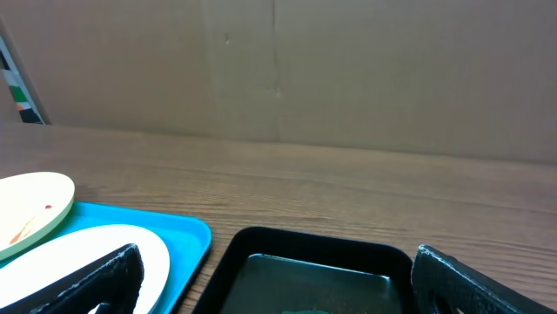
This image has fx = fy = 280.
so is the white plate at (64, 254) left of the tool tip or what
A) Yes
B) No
A)
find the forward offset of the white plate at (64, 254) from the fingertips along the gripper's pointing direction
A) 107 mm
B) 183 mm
B)
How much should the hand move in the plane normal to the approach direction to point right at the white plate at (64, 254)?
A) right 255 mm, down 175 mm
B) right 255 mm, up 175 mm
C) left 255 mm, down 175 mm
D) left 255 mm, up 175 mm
C)
